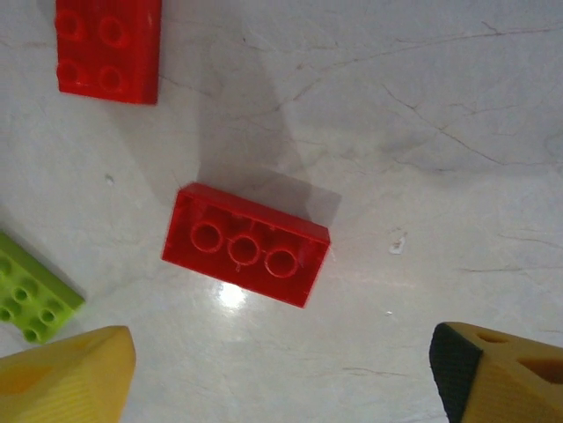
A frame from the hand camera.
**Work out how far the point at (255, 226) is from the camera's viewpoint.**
Around 5.6 inches.

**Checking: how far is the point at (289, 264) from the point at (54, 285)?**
Around 4.8 inches.

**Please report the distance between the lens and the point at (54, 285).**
Around 6.8 inches.

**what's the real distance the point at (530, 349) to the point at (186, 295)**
Around 5.6 inches.

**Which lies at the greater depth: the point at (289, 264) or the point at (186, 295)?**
The point at (186, 295).

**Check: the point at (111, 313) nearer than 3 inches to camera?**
No.

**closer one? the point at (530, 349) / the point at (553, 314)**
The point at (530, 349).

